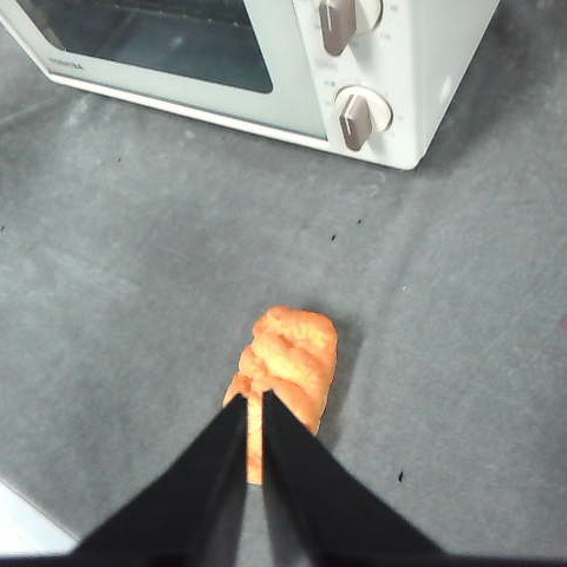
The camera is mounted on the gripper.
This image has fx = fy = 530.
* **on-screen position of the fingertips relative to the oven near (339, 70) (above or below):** below
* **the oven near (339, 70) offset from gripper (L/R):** 5 cm right
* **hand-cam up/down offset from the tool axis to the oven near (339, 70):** 7 cm up
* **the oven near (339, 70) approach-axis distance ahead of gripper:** 21 cm
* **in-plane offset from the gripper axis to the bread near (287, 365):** 2 cm right, 9 cm down
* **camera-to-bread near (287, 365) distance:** 32 cm
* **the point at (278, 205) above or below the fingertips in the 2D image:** above
